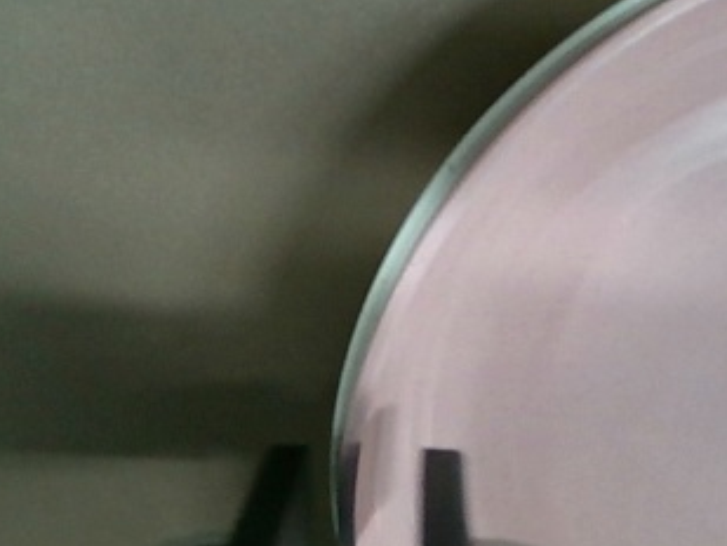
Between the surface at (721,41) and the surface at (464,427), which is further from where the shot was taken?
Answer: The surface at (464,427)
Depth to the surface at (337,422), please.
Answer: 162 millimeters
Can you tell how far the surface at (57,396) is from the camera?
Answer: 173 millimeters
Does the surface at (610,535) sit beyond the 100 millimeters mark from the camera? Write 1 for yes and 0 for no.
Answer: 1
